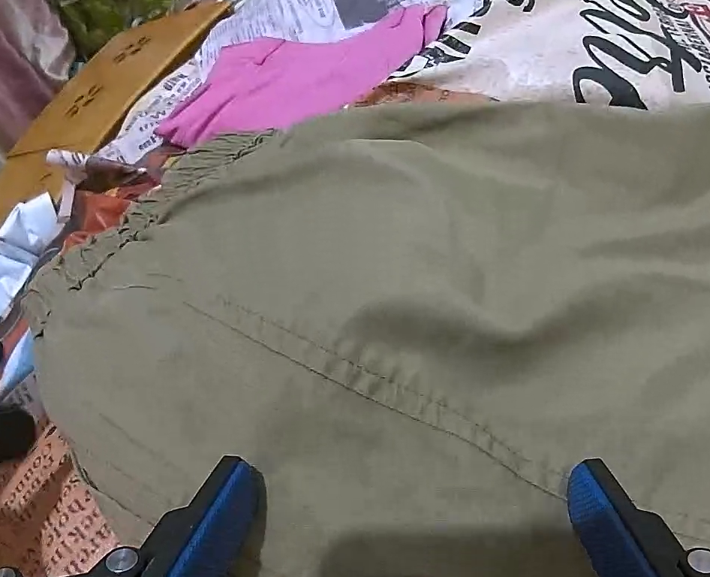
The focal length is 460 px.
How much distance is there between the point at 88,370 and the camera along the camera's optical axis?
143 mm

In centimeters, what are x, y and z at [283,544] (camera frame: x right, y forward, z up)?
(-1.9, 9.8, -6.0)

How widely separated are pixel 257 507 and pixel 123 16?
67.21 inches

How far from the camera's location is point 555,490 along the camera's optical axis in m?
0.100

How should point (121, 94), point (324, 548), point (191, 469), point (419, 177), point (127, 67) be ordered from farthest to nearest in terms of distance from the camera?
point (127, 67)
point (121, 94)
point (419, 177)
point (191, 469)
point (324, 548)

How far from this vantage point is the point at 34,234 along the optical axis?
18.09 inches

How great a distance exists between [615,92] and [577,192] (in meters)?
0.085

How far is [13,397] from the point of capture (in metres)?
0.194

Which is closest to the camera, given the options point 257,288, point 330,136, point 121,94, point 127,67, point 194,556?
point 194,556

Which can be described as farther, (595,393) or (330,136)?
(330,136)

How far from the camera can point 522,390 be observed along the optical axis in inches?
4.67

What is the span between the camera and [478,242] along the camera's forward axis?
15.7 cm

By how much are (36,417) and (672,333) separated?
0.260 metres

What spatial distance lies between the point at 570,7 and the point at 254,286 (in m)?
0.291

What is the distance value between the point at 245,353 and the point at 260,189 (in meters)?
0.082

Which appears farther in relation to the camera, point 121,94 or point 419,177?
point 121,94

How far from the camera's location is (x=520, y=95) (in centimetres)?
22.6

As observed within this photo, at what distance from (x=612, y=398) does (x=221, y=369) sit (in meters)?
0.114

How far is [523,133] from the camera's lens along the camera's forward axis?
0.206m

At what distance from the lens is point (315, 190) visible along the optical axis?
18.0 cm

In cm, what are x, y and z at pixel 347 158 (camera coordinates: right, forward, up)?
(-0.4, 18.7, 5.4)

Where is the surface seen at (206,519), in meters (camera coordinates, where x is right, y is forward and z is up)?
(-0.032, 0.082, -0.045)
